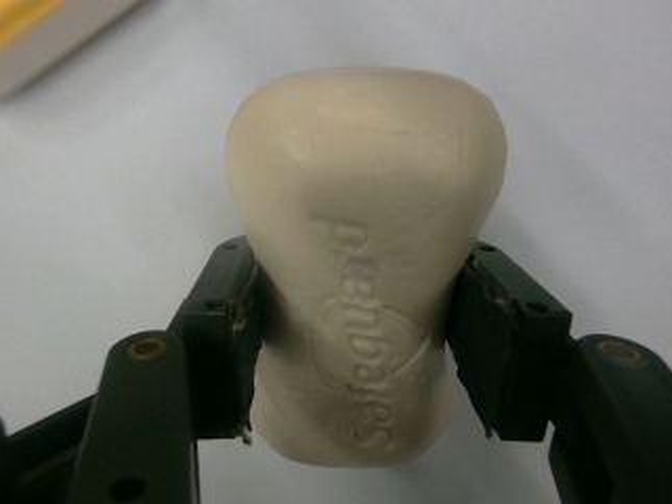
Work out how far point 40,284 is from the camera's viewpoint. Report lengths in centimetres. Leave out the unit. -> 15.3
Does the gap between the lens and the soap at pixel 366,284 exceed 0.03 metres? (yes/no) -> yes
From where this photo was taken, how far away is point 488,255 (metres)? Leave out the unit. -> 0.091
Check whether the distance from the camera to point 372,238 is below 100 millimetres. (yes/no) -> yes
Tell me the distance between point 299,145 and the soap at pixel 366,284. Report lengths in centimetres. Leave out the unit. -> 2.4
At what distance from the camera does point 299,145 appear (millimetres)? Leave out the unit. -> 64
